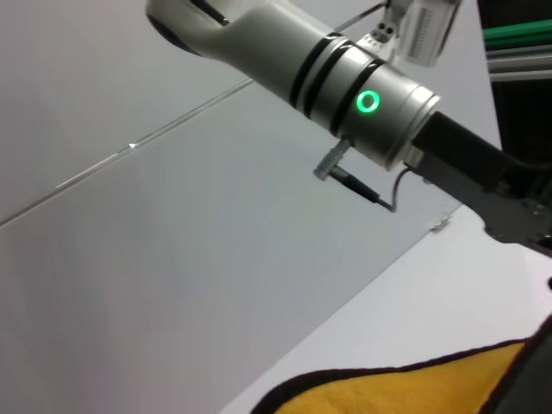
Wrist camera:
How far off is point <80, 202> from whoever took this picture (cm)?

~51.6 centimetres

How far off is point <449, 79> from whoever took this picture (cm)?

~80.5 centimetres

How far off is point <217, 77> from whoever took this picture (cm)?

~56.5 centimetres

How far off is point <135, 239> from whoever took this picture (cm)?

~56.3 centimetres

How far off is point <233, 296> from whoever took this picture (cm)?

~66.6 centimetres

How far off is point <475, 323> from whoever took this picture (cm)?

~70.4 centimetres

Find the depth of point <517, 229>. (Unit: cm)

~29.9 centimetres

